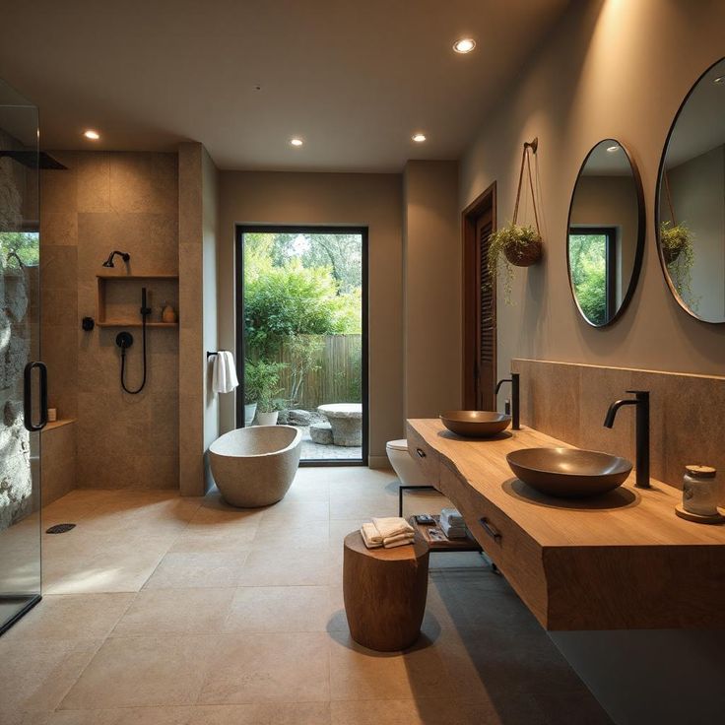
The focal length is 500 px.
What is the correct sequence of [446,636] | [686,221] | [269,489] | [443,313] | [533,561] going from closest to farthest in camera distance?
1. [533,561]
2. [686,221]
3. [446,636]
4. [269,489]
5. [443,313]

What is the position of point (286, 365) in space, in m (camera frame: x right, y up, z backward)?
(-0.76, -0.03, -5.00)

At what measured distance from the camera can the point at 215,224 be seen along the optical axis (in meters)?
4.60

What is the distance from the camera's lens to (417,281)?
4512 millimetres

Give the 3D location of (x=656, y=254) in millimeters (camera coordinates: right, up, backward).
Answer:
(995, 365, -1705)

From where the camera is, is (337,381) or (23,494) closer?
(23,494)

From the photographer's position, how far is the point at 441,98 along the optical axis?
130 inches

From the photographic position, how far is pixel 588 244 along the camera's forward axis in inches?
83.6

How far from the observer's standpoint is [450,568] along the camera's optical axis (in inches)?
111

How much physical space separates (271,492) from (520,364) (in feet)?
6.85

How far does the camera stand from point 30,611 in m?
2.41

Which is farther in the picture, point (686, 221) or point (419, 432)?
point (419, 432)

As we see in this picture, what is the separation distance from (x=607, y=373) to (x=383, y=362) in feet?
9.95

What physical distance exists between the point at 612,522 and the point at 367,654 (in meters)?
1.31

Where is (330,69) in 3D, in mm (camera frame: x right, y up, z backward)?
(-189, 1727, -2969)

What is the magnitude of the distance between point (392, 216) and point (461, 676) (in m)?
3.95

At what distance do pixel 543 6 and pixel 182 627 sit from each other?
3.33 metres

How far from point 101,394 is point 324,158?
2809 millimetres

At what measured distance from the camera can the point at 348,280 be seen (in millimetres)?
4996

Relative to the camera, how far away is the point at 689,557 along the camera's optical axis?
106 centimetres

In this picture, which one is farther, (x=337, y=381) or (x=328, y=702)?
(x=337, y=381)

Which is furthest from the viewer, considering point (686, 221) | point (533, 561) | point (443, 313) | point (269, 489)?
point (443, 313)

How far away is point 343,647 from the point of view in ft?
6.91
